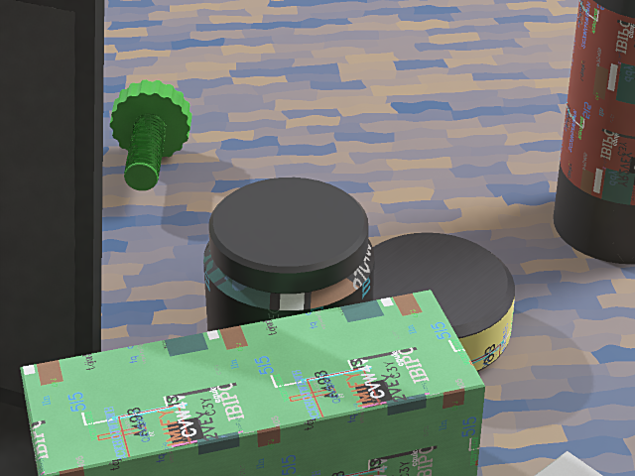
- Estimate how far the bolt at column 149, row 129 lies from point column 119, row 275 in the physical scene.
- Roughly 0.101 m in a straight line.
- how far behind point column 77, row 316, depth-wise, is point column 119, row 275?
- Just about 0.135 m.
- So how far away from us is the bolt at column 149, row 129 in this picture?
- Roughly 0.851 m.
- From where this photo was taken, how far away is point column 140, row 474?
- Roughly 0.551 m from the viewpoint.
